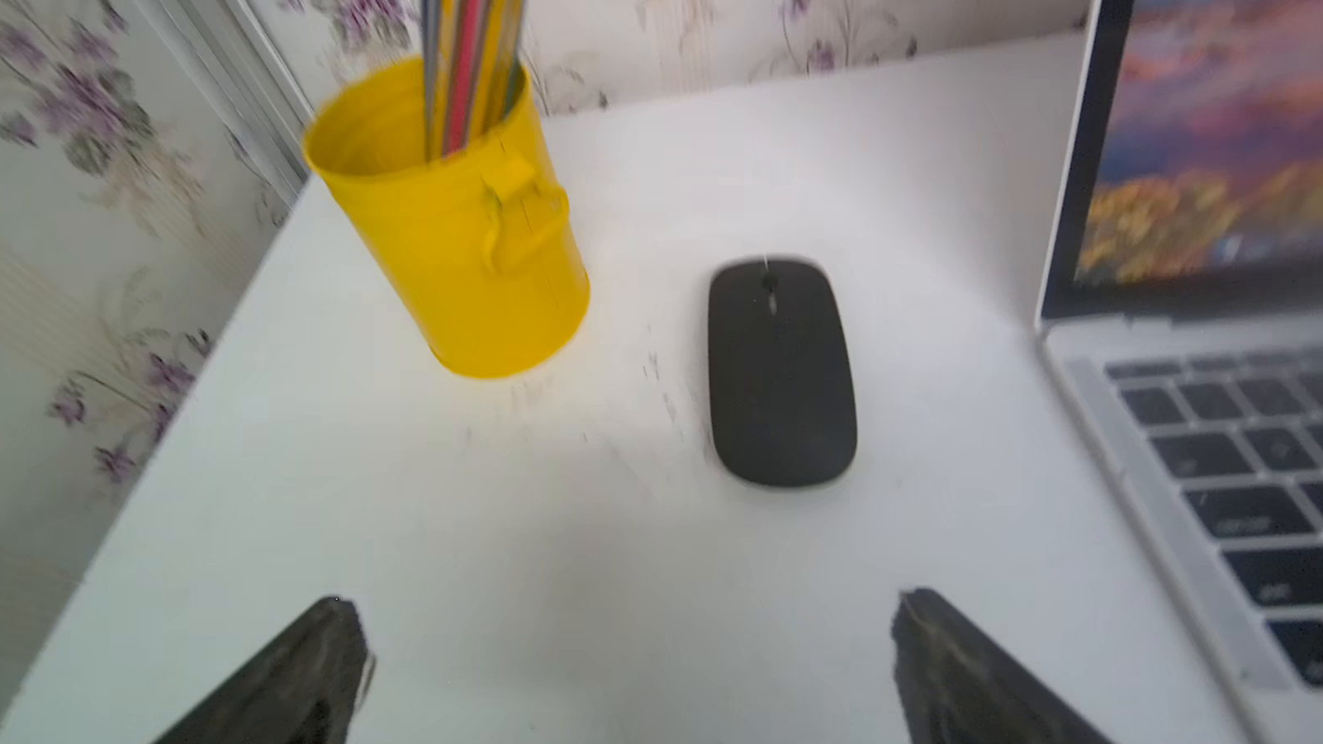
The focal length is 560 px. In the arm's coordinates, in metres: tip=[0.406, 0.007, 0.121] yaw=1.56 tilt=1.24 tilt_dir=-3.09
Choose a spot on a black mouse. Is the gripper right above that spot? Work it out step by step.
Black mouse: at (784, 422)
Where the gripper would land: (691, 732)
Error right in the picture ≈ 0.044 m
Error up in the picture ≈ 0.088 m
Picture right, in the arm's axes = (cos(yaw), sin(yaw)) = (cos(1.56), sin(1.56)) = (0.011, 1.000)
Picture up, in the arm's axes = (-sin(yaw), cos(yaw)) = (-1.000, 0.011)
Move = error right · picture right + error up · picture up = 0.044 · (0.011, 1.000) + 0.088 · (-1.000, 0.011) = (-0.088, 0.045) m
Goal = tip + move = (0.406, 0.007) + (-0.088, 0.045) = (0.318, 0.052) m
Distance to move = √((-0.088)² + 0.045²) = 0.099 m
Lined up (within 0.02 m)? 0.099 ≥ 0.02, so no
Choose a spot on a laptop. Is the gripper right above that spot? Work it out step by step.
Laptop: at (1235, 298)
Where the gripper would land: (691, 732)
Error right in the picture ≈ 0.225 m
Error up in the picture ≈ 0.122 m
Picture right, in the arm's axes = (cos(yaw), sin(yaw)) = (cos(1.56), sin(1.56)) = (0.011, 1.000)
Picture up, in the arm's axes = (-sin(yaw), cos(yaw)) = (-1.000, 0.011)
Move = error right · picture right + error up · picture up = 0.225 · (0.011, 1.000) + 0.122 · (-1.000, 0.011) = (-0.120, 0.226) m
Goal = tip + move = (0.406, 0.007) + (-0.120, 0.226) = (0.286, 0.233) m
Distance to move = √((-0.120)² + 0.226²) = 0.256 m
Lined up (within 0.02 m)? 0.256 ≥ 0.02, so no
